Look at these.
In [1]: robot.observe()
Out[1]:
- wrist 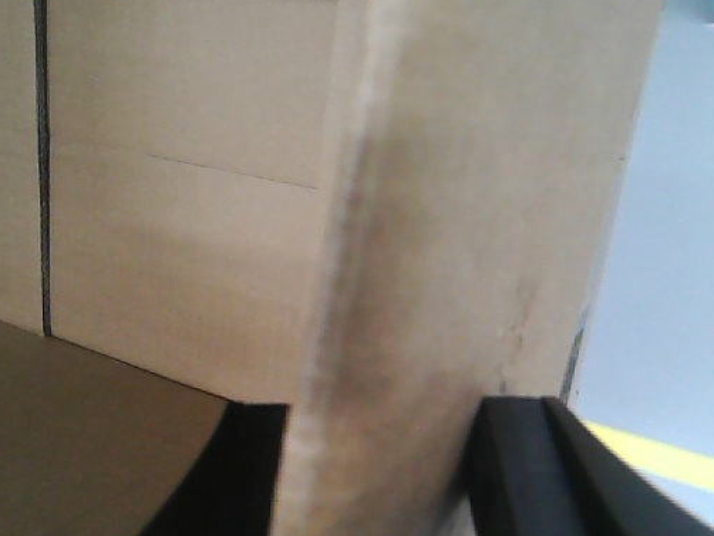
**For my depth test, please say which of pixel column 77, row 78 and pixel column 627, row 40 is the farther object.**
pixel column 77, row 78

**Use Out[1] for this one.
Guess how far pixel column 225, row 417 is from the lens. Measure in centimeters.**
about 10.2 cm

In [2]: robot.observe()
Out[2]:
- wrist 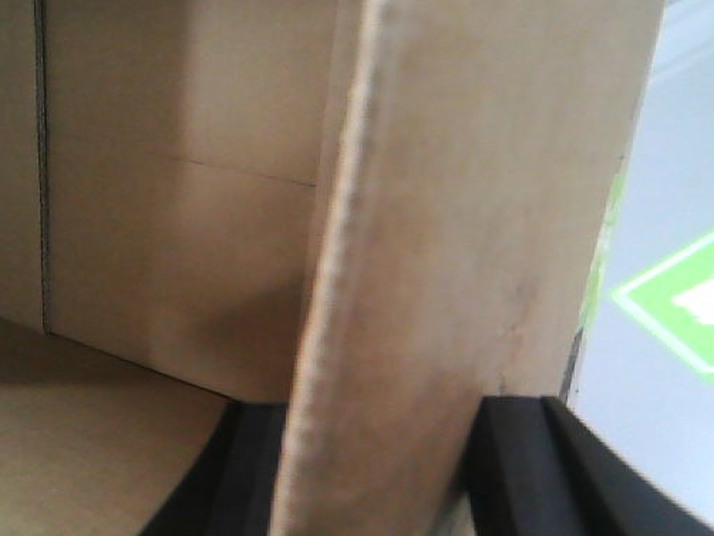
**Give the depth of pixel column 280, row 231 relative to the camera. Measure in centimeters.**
about 35.9 cm

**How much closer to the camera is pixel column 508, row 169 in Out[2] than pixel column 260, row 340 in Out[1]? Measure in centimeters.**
25.8 cm

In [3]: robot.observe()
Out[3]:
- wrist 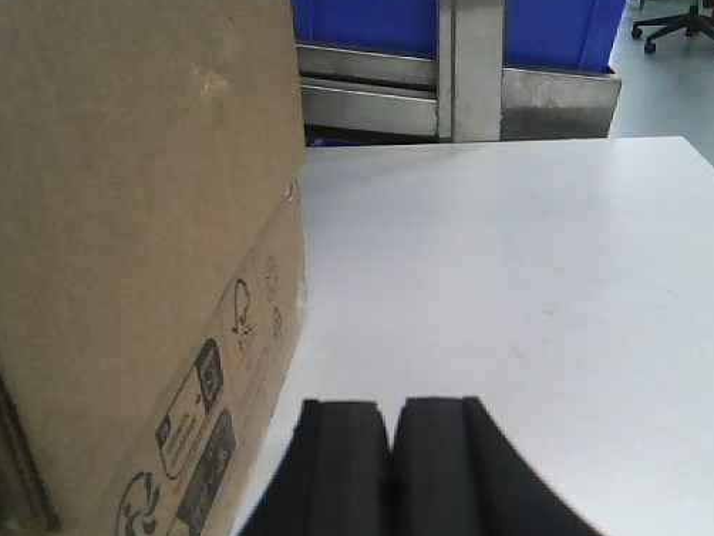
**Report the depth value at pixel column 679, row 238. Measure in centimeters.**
about 50.5 cm

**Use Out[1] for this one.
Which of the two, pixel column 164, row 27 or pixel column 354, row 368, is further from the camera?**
pixel column 164, row 27

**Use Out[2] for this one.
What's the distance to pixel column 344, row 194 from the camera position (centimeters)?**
about 6.7 cm

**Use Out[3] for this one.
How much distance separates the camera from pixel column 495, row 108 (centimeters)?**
about 69.5 cm

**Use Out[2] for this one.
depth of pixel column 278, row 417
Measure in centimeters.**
about 9.7 cm

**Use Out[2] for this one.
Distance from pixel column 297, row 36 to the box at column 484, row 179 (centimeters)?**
about 26.0 cm

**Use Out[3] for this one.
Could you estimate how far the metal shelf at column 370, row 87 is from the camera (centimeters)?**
about 70.3 cm

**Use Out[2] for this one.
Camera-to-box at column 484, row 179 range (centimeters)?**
about 9.0 cm

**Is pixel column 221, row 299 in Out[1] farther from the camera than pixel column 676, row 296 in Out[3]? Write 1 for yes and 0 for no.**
0

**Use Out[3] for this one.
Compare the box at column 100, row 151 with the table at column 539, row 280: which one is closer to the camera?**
the box

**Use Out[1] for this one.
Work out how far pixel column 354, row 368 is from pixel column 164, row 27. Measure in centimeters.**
about 32.9 cm

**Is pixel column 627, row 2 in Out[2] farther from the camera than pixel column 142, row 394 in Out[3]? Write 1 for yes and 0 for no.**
0

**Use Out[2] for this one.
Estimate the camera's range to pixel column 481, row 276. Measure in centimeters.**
about 9.8 cm

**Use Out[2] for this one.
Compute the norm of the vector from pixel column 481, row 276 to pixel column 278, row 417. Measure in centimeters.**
about 3.4 cm

